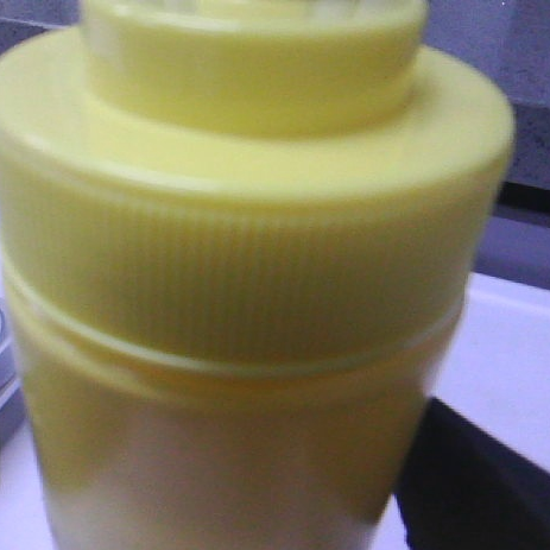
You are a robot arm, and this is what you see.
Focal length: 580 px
How far off is the yellow bottle at (246, 187) from the hand's fingertips (meters)? Roughly is fine.
0.07 metres.

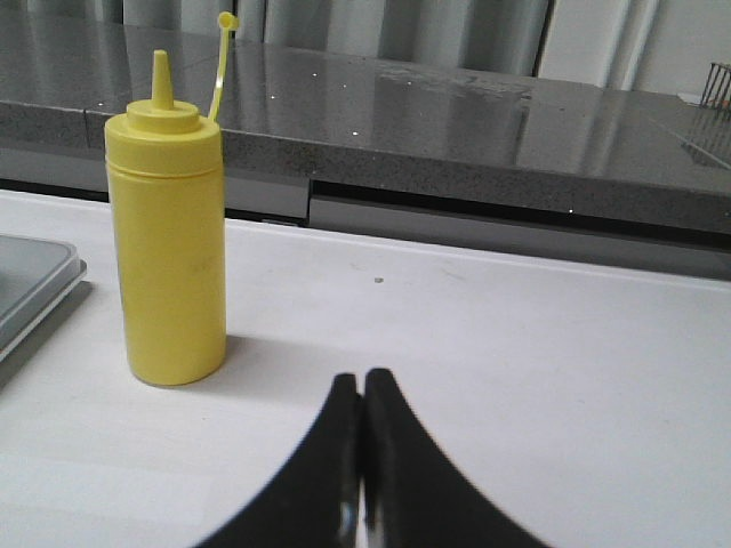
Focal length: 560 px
How far off is the yellow bottle at (163, 148) from the hand's fingertips (meters)? Roughly is fine.
0.22 metres.

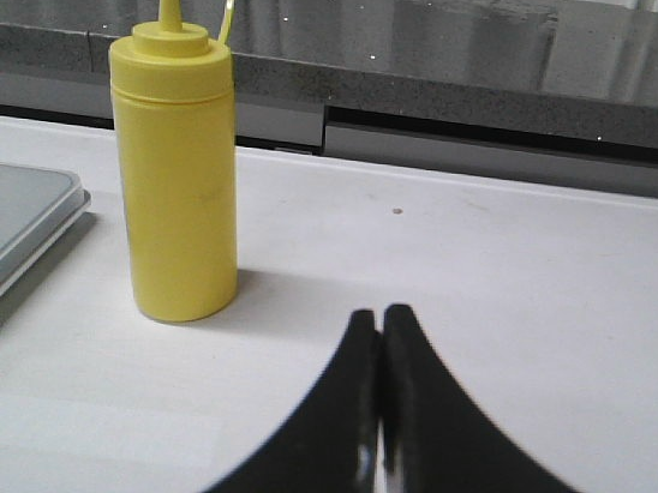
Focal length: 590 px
How far off is the yellow bottle at (172, 73) from the hand's fingertips (meters)? Roughly is fine.
0.22 metres.

